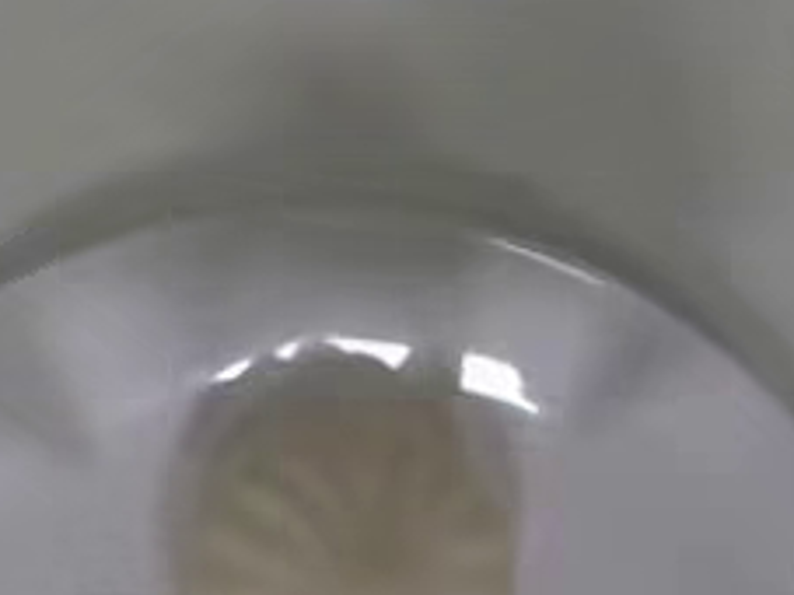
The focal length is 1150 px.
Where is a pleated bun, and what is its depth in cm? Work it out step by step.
Pixel: (341, 554)
Edge pixels: (176, 553), (515, 553)
Span in the image = 515 - 176 = 339 px
True span ≈ 8.3 cm
Depth = focal length · true span / span in the image = 1150 · 8.3 / 339 = 28.2 cm
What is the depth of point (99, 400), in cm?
26.5
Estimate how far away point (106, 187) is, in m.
0.278
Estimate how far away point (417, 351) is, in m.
0.274
